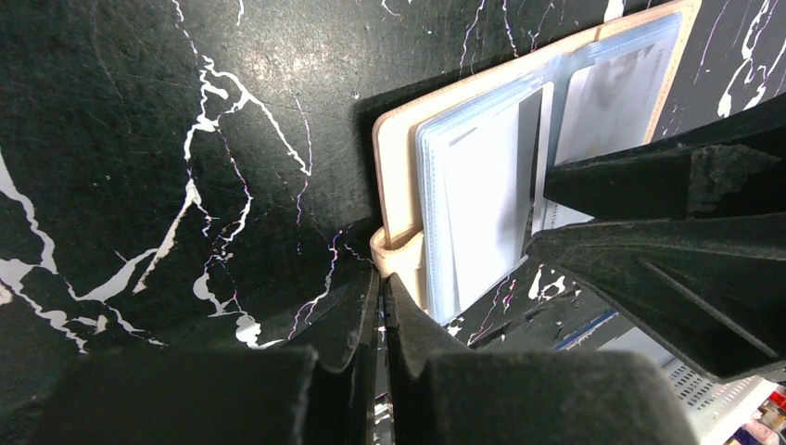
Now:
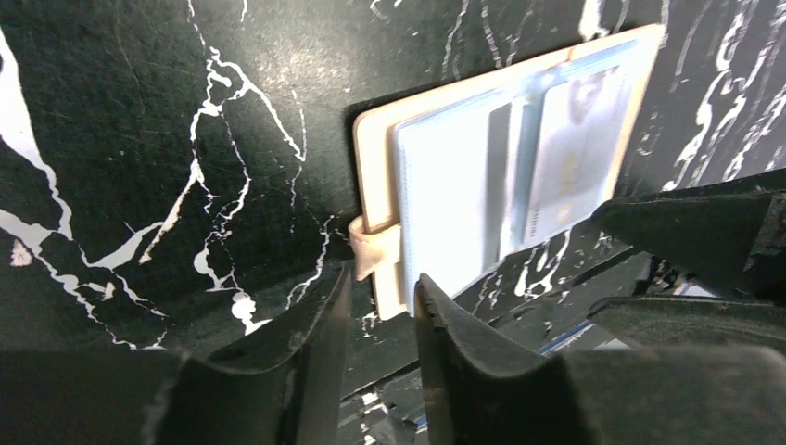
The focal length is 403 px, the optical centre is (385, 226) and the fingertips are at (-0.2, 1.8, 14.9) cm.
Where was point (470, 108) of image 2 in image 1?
[496, 101]
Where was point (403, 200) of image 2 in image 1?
[427, 206]
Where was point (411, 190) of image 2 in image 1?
[435, 195]
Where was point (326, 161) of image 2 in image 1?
[334, 174]
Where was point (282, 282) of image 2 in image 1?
[288, 302]
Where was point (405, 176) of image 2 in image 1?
[429, 180]
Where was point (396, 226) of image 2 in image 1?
[418, 234]
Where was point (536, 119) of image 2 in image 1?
[560, 107]
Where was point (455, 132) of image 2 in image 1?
[482, 128]
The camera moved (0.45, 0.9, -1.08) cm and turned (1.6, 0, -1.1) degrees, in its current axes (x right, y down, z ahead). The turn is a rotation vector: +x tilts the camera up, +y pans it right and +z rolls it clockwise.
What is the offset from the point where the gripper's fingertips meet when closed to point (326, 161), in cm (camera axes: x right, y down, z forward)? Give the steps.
Same point in image 1: (334, 174)
Lens distortion: small
Without the rotation = (334, 174) rotated by (-1.6, 0, 1.1) degrees = (335, 184)
Disparity in y = 184 − 161 = 23 px
Pixels from centre = 184 − 226 = -42 px
Depth = (focal length × move down − pixels from centre × move ahead) ÷ disparity = (403 × 0.9 − (-42) × (-1.08)) ÷ 23 = (362.7 − 45.36) ÷ 23 = 317.34 ÷ 23 = 13.8 cm
Right of the camera = (x − centre x) × depth ÷ focal length = (326 − 385) × 13.8 ÷ 403 = -2.0 cm
Down from the camera = (y − centre y) × depth ÷ focal length = (161 − 226) × 13.8 ÷ 403 = -2.2 cm
Offset = (right, down, depth) − fingertips = (-2.0, -2.2, 13.8) − (-0.2, 1.8, 14.9) = (-1.8, -4.0, -1.1) cm
Between the fingers? no
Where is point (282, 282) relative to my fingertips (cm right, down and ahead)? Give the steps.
Same point in image 1: (288, 302)
Lens distortion: small
Without the rotation = (288, 302) rotated by (-1.6, 0, 1.1) degrees = (286, 312)
Disparity in y = 312 − 282 = 30 px
Pixels from centre = 312 − 226 = 86 px
Depth = (focal length × move down − pixels from centre × move ahead) ÷ disparity = (403 × 0.9 − 86 × (-1.08)) ÷ 30 = (362.7 − (-92.88)) ÷ 30 = 455.58 ÷ 30 = 15.2 cm
Right of the camera = (x − centre x) × depth ÷ focal length = (282 − 385) × 15.2 ÷ 403 = -3.9 cm
Down from the camera = (y − centre y) × depth ÷ focal length = (282 − 226) × 15.2 ÷ 403 = 2.1 cm
Offset = (right, down, depth) − fingertips = (-3.9, 2.1, 15.2) − (-0.2, 1.8, 14.9) = (-3.7, 0.3, 0.3) cm
Between the fingers? maybe
